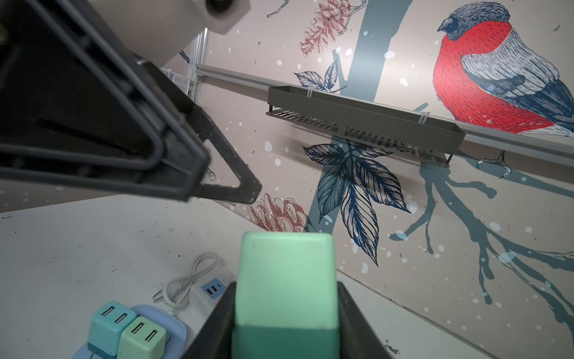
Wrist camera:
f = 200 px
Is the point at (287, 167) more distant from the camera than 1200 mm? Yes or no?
no

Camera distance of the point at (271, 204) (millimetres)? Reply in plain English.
The estimated depth of the point at (271, 204) from the camera is 691 mm.

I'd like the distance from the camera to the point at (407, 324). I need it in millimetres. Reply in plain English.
The range from the camera to the point at (407, 324) is 448 mm.

